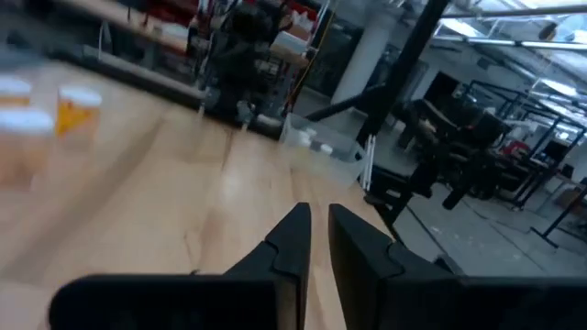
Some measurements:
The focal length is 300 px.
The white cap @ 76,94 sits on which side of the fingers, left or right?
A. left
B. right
A.
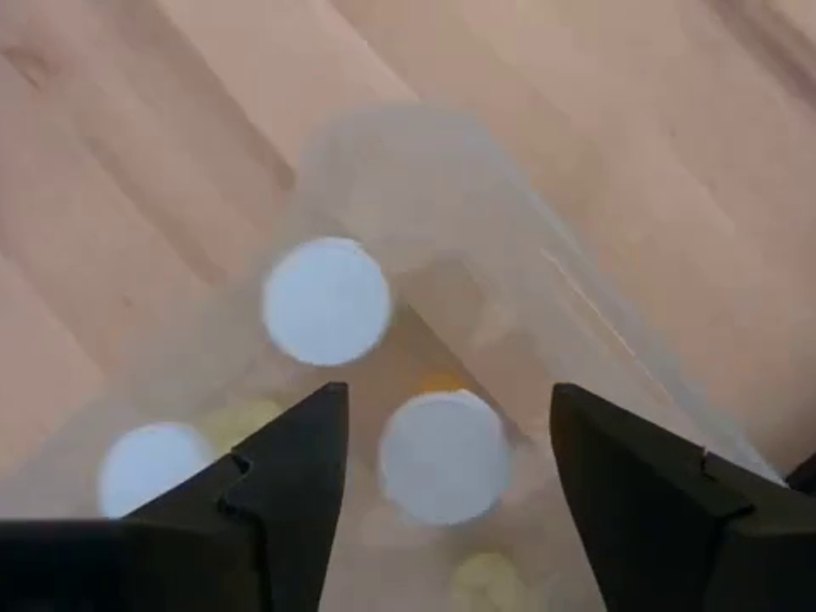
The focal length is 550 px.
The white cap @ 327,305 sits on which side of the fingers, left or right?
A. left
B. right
A.
